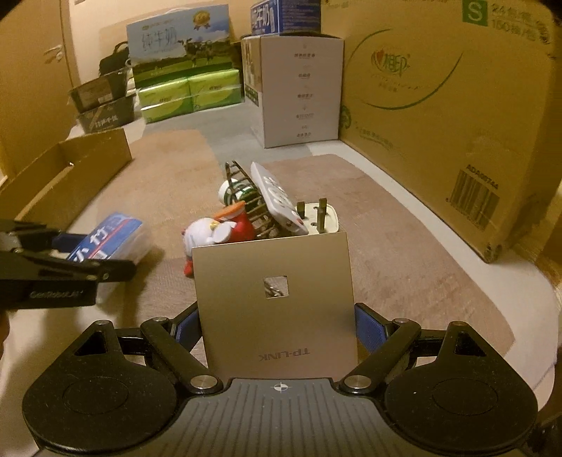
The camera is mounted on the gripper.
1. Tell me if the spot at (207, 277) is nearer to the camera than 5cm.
no
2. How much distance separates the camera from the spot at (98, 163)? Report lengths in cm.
32.4cm
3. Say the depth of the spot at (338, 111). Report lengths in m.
0.389m
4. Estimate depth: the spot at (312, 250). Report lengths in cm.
12.8cm
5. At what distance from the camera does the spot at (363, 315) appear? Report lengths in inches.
4.5in
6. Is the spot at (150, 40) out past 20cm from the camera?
yes
